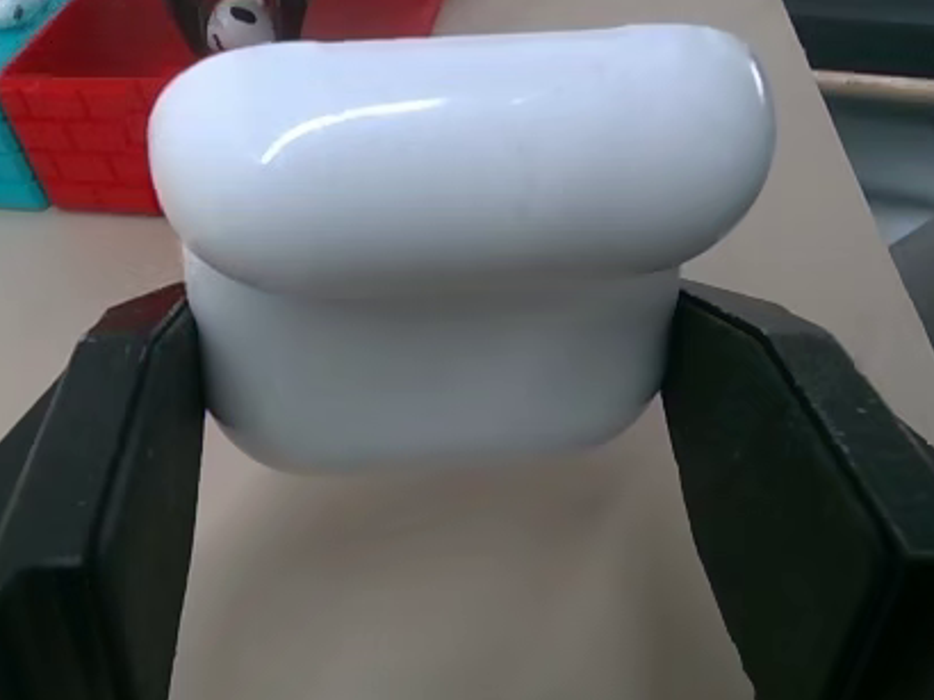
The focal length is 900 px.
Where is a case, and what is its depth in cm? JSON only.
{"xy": [459, 238], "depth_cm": 7.1}
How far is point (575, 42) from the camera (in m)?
0.073
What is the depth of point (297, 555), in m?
0.123
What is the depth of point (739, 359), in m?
0.080
